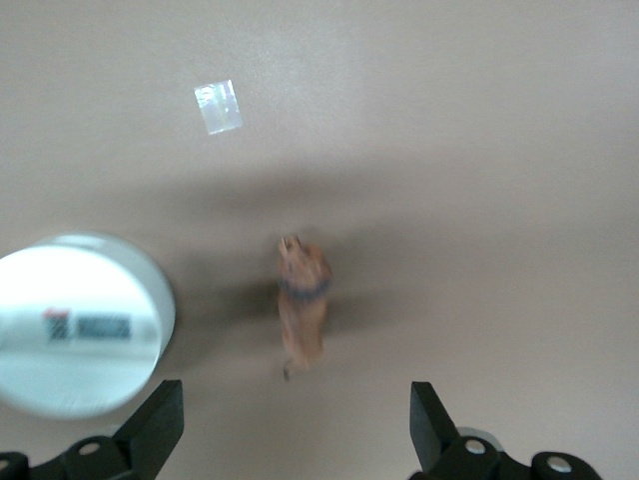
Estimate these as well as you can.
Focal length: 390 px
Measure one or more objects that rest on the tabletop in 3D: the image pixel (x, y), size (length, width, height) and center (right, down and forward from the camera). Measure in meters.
1. brown dog figurine: [305, 272]; [0.127, 0.029, 0.067]; [-0.012, 0.056, 0.261] m

